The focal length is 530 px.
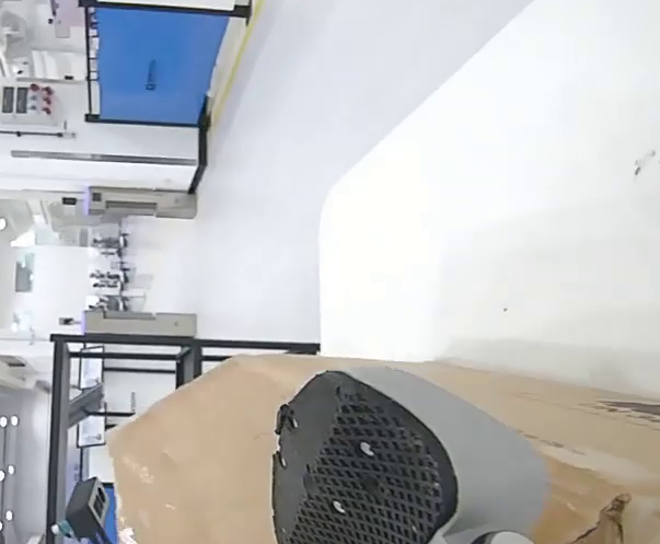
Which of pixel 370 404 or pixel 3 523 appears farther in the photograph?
pixel 3 523

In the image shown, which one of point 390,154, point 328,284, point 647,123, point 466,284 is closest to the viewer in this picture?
point 647,123

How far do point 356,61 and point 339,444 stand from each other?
2291 mm

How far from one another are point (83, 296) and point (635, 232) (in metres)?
5.750

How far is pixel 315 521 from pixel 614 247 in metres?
0.262

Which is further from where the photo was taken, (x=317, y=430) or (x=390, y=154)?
(x=390, y=154)

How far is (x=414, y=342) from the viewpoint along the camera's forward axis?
1.580 feet

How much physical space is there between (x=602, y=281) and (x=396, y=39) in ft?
5.959

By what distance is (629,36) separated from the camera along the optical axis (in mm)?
319

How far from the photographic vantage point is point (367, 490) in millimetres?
98

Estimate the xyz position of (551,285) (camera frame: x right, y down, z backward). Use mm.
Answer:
(125, 9, -354)

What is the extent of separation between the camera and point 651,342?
0.291 m

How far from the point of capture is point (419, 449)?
0.091 metres

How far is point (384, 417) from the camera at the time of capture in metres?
0.097

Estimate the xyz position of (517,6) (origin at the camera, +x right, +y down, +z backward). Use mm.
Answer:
(418, -613, -1432)

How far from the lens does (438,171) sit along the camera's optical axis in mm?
470

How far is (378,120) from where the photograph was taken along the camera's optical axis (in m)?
2.028

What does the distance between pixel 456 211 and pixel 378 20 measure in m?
1.864

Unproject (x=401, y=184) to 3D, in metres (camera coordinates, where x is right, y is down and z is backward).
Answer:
(0.057, -0.077, -0.522)

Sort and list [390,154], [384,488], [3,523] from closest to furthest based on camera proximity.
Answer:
[384,488], [390,154], [3,523]

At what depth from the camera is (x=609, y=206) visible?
12.71 inches

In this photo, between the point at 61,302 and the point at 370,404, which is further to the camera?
the point at 61,302

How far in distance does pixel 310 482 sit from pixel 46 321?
5.908 meters
